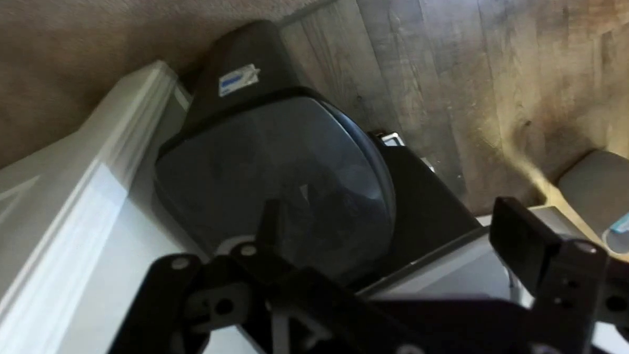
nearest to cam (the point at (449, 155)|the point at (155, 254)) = the point at (155, 254)
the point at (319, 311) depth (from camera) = 8.4 cm
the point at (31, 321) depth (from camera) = 38.3 cm
